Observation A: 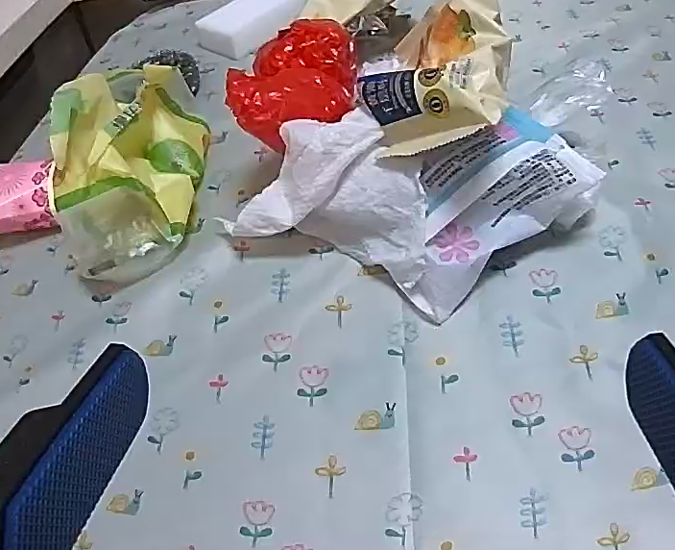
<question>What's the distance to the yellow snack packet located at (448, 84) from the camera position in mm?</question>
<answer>268</answer>
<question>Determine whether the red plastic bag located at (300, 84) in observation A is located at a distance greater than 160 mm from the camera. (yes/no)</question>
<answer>yes</answer>
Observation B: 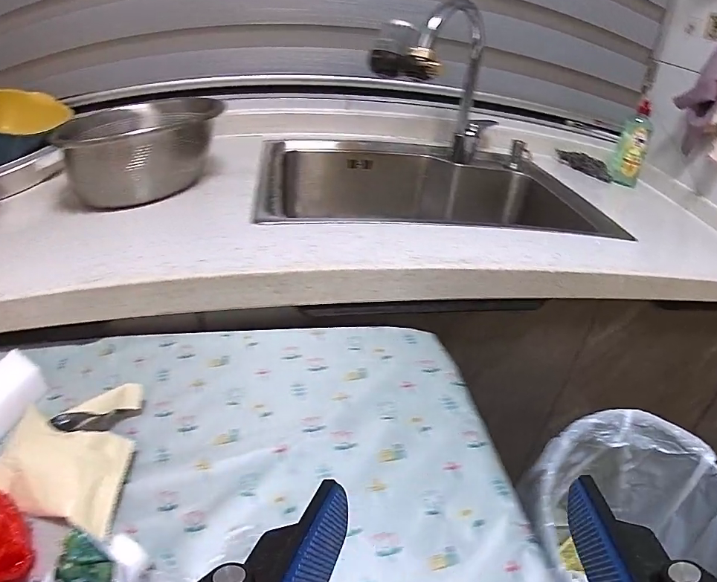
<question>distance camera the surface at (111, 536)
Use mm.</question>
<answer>262</answer>
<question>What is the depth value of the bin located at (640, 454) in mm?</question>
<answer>371</answer>
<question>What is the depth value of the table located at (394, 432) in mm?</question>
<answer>362</answer>
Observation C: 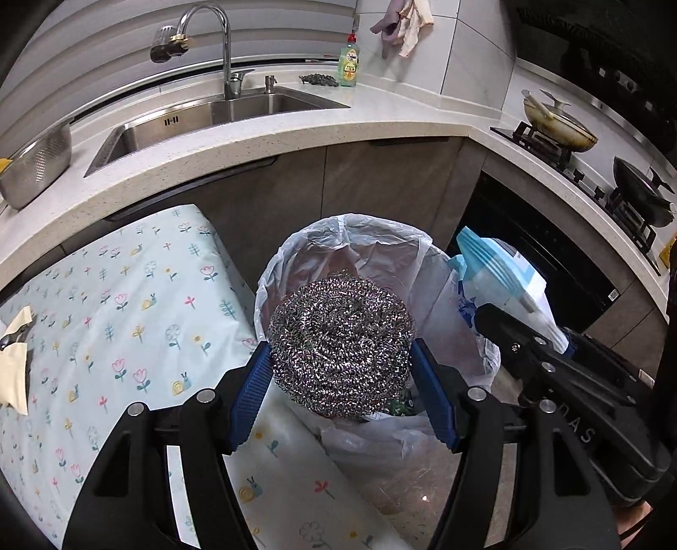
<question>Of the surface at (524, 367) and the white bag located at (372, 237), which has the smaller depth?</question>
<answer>surface at (524, 367)</answer>
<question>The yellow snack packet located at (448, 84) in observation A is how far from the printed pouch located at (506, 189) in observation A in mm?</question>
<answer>68</answer>
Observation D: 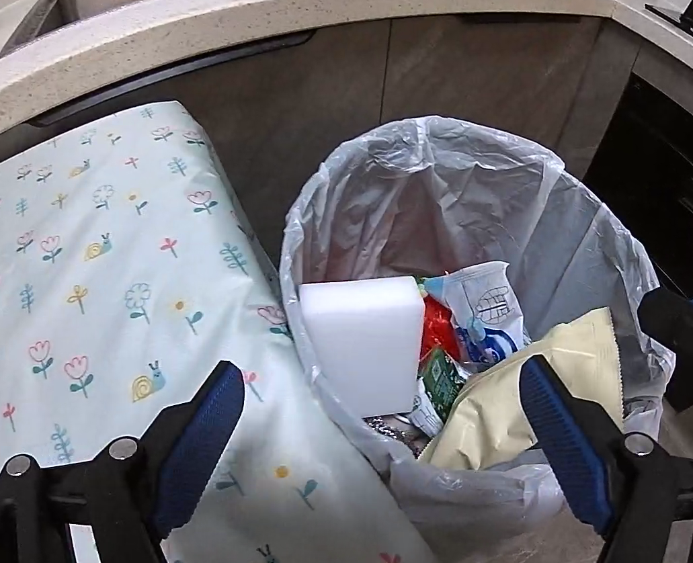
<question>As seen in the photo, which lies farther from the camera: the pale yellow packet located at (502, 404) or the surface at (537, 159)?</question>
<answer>surface at (537, 159)</answer>
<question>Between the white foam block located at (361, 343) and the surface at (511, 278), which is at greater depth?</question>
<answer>surface at (511, 278)</answer>
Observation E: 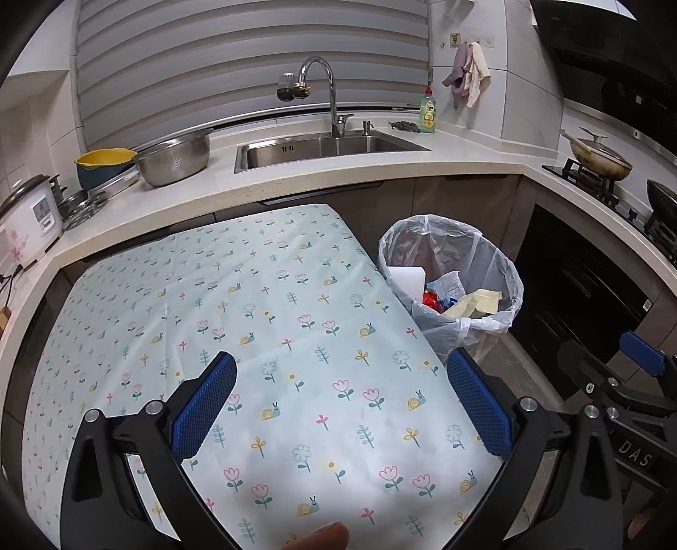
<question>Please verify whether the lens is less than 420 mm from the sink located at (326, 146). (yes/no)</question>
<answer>no</answer>
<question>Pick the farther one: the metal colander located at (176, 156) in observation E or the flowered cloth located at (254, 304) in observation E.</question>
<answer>metal colander</answer>
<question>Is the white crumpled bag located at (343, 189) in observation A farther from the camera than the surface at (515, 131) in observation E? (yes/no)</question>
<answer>no</answer>
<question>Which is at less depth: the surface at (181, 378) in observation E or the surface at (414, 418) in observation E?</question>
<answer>surface at (414, 418) in observation E</answer>
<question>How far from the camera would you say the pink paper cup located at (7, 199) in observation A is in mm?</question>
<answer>394</answer>
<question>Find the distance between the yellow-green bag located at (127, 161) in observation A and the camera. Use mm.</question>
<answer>364</answer>
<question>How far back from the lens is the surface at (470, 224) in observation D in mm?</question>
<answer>338</answer>
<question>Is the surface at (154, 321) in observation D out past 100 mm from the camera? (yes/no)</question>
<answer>yes</answer>
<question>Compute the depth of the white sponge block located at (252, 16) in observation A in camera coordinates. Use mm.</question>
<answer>530</answer>
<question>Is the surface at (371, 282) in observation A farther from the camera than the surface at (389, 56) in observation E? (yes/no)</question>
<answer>no</answer>
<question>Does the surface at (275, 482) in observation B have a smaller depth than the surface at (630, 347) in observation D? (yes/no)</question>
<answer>no</answer>
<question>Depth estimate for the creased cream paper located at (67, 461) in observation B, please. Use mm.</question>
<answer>277</answer>
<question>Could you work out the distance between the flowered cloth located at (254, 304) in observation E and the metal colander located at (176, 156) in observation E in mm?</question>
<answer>532</answer>
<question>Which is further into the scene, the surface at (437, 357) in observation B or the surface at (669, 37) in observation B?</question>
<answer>surface at (669, 37) in observation B</answer>
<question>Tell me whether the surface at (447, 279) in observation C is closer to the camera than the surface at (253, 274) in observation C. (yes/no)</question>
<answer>yes</answer>
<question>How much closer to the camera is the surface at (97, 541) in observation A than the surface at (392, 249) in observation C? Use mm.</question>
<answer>57</answer>
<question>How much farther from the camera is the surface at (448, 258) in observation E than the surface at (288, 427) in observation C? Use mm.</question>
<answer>339</answer>
